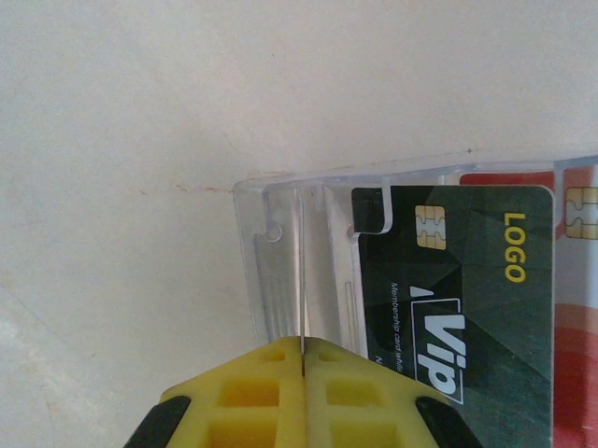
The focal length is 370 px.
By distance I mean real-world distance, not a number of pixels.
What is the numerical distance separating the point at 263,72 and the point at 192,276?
0.07 metres

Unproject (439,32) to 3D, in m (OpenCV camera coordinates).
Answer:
(0.053, -0.072, 0.136)

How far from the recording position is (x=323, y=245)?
13.3 centimetres

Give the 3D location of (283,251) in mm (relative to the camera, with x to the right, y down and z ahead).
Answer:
(-5, 10, 134)

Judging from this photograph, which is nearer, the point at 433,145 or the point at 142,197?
the point at 142,197

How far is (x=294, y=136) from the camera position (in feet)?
0.42

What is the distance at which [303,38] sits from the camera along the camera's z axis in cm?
12.5

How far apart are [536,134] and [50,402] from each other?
0.695 ft

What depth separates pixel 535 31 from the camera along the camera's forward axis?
0.15 metres

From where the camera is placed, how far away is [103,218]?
118 millimetres

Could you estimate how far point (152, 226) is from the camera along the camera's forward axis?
0.12 m

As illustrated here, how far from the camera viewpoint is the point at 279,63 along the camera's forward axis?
0.12 metres

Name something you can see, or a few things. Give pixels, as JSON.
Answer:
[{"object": "clear case", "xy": [280, 243]}]

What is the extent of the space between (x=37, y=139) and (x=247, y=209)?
0.07 m

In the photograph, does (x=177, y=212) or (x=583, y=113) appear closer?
(x=177, y=212)

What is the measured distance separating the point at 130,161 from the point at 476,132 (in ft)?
0.43

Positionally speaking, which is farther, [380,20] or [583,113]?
[583,113]

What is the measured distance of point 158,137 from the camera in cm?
11.8
